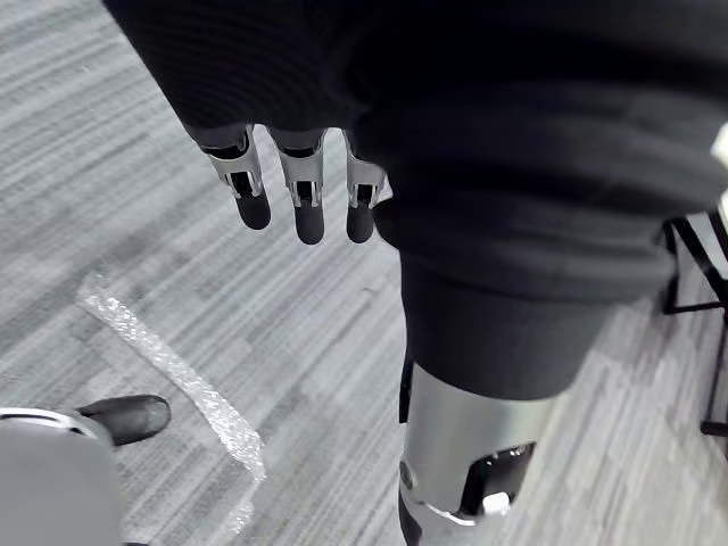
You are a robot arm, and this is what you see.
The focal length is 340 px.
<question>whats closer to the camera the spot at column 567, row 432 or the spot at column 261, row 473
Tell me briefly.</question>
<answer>The spot at column 261, row 473, it seems.</answer>
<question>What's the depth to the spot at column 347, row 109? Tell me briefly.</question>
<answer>I'd say 2.6 inches.</answer>
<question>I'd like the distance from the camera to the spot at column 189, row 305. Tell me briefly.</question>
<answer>Depth: 22.9 inches.</answer>
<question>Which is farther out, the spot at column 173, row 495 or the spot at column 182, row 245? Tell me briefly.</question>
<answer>Looks like the spot at column 182, row 245.</answer>
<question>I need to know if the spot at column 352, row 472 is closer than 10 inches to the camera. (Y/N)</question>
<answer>N</answer>
